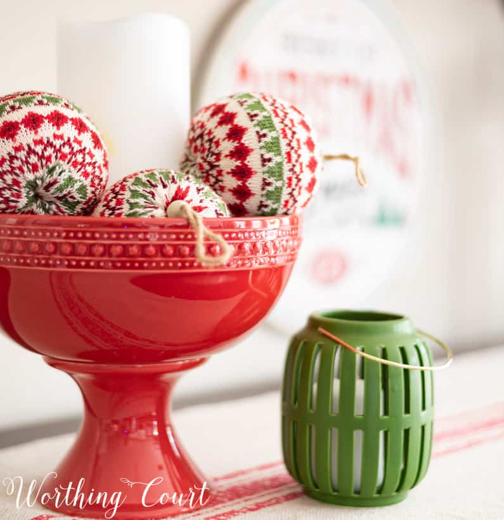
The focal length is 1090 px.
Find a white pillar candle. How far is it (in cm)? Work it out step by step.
Pixel: (131, 86)
Edges: (106, 21), (163, 167)
Size in pixels = sqrt((163 - 106)**2 + (167 - 21)**2) = 157 px
Physical size ~ 12.0 cm
Depth = focal length * physical size / size in pixels = 1090 * 12.0 / 157 = 83.3 cm
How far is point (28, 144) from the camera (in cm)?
71.9
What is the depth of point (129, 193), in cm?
72.7
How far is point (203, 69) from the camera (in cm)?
110.2
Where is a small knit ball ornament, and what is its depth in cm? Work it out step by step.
Pixel: (254, 154)
Edges: (192, 121), (316, 187)
Size in pixels = sqrt((316 - 192)**2 + (187 - 121)**2) = 140 px
Physical size ~ 10.0 cm
Depth = focal length * physical size / size in pixels = 1090 * 10.0 / 140 = 77.9 cm
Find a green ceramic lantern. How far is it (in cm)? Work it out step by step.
Pixel: (358, 408)
Edges: (356, 505), (360, 312)
Size in pixels = sqrt((360 - 356)**2 + (505 - 312)**2) = 193 px
Physical size ~ 14.3 cm
Depth = focal length * physical size / size in pixels = 1090 * 14.3 / 193 = 80.8 cm
